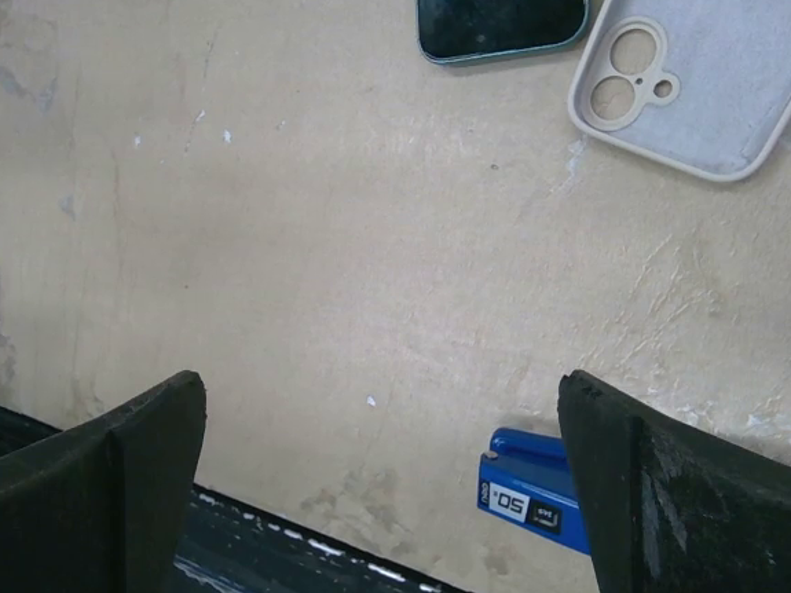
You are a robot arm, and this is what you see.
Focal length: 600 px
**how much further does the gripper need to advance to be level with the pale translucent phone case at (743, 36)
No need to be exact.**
around 13 cm

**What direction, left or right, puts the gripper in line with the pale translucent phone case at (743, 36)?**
right

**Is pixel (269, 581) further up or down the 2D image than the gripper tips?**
down

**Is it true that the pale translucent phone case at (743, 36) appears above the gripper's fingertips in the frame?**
yes

